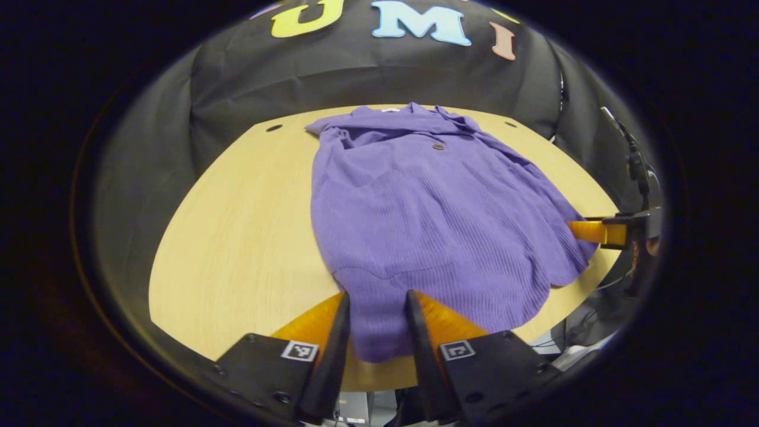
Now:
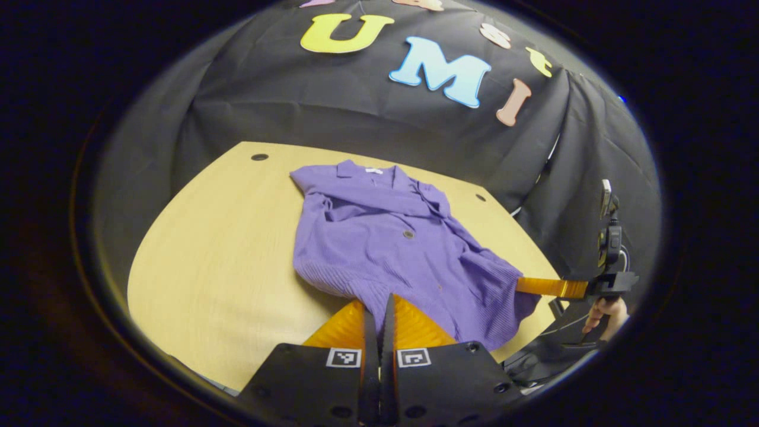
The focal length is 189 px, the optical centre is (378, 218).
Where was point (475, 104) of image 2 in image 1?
[467, 42]
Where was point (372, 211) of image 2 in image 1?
[394, 134]
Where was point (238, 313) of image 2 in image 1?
[249, 250]
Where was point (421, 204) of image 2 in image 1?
[446, 123]
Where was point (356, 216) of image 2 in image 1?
[377, 141]
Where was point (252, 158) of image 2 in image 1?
[267, 130]
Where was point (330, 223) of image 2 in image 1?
[350, 149]
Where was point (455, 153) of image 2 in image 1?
[469, 88]
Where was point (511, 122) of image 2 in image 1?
[511, 56]
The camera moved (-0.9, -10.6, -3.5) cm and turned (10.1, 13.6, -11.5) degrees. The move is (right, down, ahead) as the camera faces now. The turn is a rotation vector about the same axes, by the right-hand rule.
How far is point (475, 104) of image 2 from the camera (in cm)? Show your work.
In image 1: (467, 42)
Lens distortion: too large to triangulate
Depth by eye ≈ 59.8 cm
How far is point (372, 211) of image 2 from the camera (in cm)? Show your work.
In image 1: (394, 134)
Lens distortion: too large to triangulate
Depth by eye ≈ 39.8 cm
